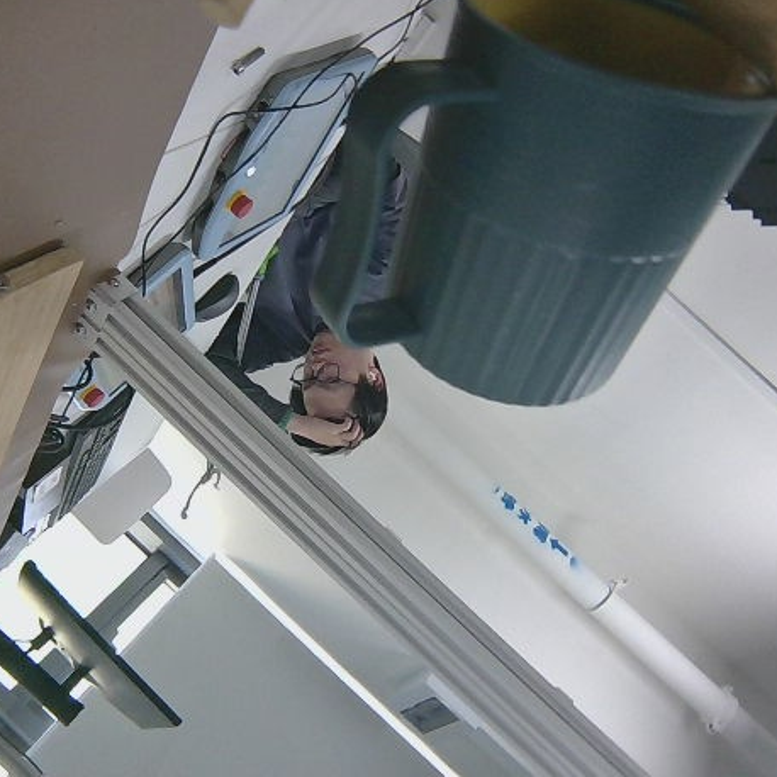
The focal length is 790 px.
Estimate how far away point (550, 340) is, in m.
0.203
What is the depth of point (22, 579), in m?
1.166
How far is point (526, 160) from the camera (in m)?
0.174
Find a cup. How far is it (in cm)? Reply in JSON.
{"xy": [596, 122], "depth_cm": 16.2}
